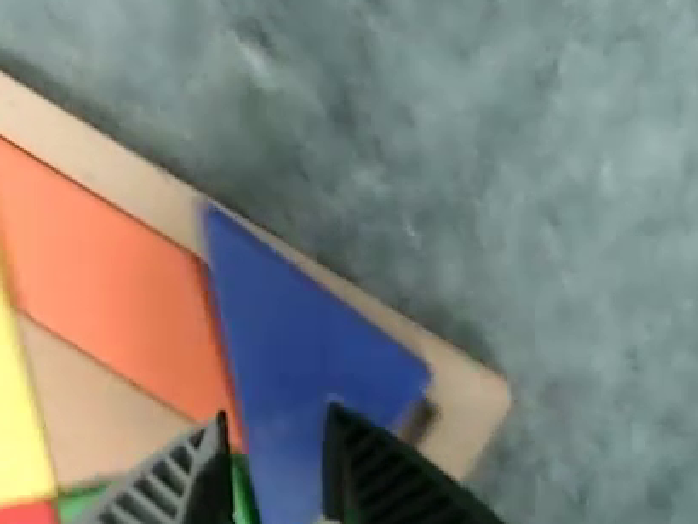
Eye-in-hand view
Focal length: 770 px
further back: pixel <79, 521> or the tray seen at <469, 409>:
tray seen at <469, 409>
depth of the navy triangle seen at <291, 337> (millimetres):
132
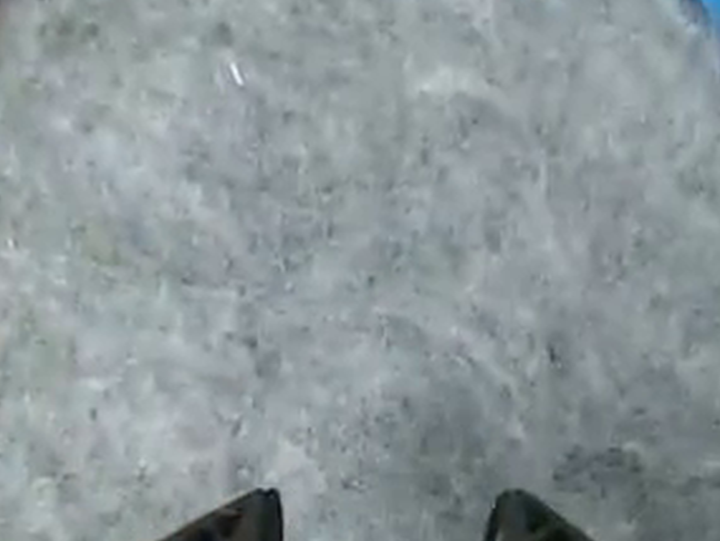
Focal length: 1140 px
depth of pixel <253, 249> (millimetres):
159
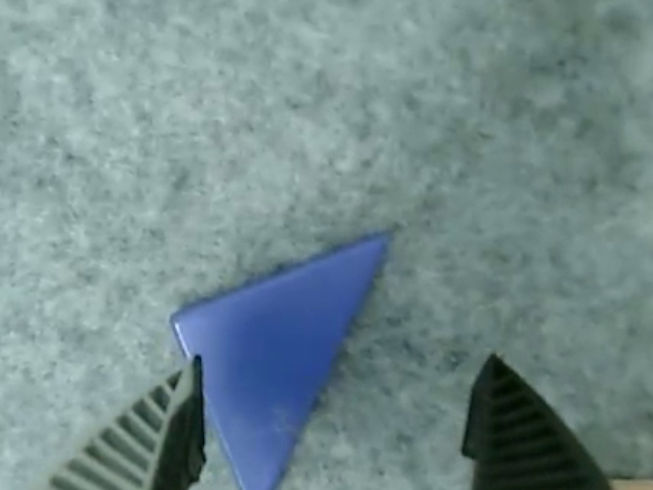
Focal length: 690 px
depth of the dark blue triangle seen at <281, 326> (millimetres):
143
